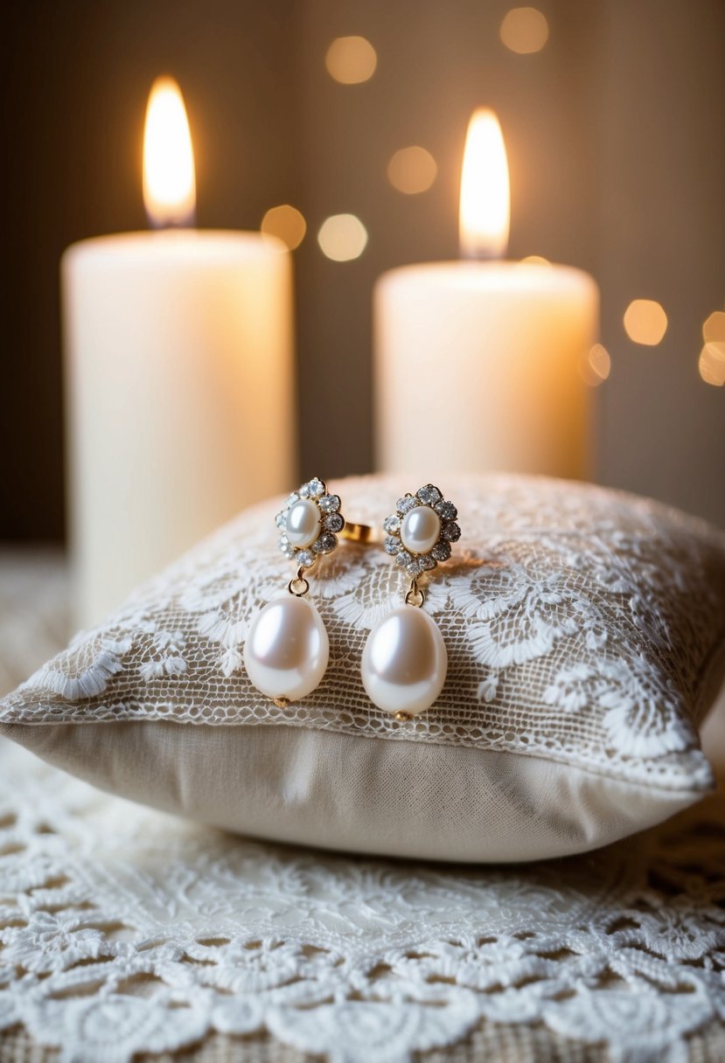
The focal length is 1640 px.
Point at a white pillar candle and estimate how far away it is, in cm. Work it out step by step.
Pixel: (170, 394)
Endpoints: (94, 621), (177, 168)
Size in the image = sqrt((177 - 94)^2 + (621 - 168)^2) = 461 px
Real size: about 10.8 cm
Distance = focal length * real size / size in the image = 1640 * 10.8 / 461 = 38.4 cm
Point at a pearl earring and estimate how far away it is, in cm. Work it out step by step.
Pixel: (408, 626)
Endpoints: (398, 718), (428, 483)
Size in the image = sqrt((428 - 398)^2 + (718 - 483)^2) = 237 px
Real size: about 3.8 cm
Distance = focal length * real size / size in the image = 1640 * 3.8 / 237 = 26.3 cm
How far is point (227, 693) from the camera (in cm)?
27.2
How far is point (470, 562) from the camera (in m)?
0.282
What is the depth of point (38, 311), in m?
0.505
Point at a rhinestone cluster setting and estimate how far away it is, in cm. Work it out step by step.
Pixel: (442, 527)
Endpoints: (406, 571), (438, 488)
Size in the image = sqrt((438 - 406)^2 + (571 - 488)^2) = 89 px
Real size: about 1.5 cm
Distance = focal length * real size / size in the image = 1640 * 1.5 / 89 = 27.6 cm
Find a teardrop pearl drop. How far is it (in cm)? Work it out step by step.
Pixel: (404, 663)
Endpoints: (399, 712), (412, 606)
Size in the image = sqrt((412 - 399)^2 + (712 - 606)^2) = 107 px
Real size: about 1.7 cm
Distance = focal length * real size / size in the image = 1640 * 1.7 / 107 = 26.1 cm
